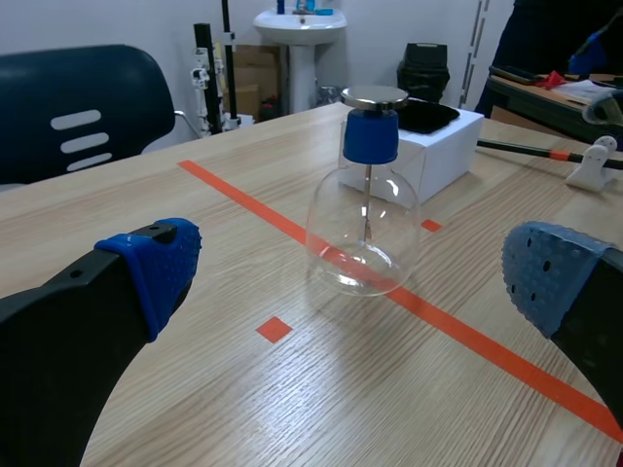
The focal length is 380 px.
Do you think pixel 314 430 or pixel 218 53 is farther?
pixel 218 53

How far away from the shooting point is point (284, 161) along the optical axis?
21.52 inches

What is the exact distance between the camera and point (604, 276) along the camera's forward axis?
77 mm

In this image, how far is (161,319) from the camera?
0.10 metres

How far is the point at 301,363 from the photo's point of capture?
0.26 m

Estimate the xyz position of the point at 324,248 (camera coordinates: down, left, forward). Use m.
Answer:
(0.006, -0.008, 0.295)

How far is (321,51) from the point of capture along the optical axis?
248.1 centimetres

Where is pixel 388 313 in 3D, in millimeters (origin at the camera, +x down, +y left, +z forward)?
(58, -59, 304)

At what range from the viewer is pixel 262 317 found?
0.30 m

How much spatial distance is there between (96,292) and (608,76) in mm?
1362

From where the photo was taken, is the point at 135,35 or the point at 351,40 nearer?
the point at 135,35

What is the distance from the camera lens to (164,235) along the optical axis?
93 millimetres

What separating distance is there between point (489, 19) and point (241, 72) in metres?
1.48

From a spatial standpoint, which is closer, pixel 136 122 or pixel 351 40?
pixel 136 122

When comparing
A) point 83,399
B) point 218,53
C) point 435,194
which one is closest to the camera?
point 83,399

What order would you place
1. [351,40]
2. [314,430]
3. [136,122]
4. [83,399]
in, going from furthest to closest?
[351,40]
[136,122]
[314,430]
[83,399]

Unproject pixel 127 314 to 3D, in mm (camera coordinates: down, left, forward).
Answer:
(16, 41, 84)

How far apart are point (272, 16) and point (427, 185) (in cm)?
228.6

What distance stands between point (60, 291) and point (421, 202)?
0.42 m

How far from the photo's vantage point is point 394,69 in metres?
2.50

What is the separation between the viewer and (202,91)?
5.771 ft

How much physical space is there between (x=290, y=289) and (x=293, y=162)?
26.5 cm

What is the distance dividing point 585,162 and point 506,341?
0.33m
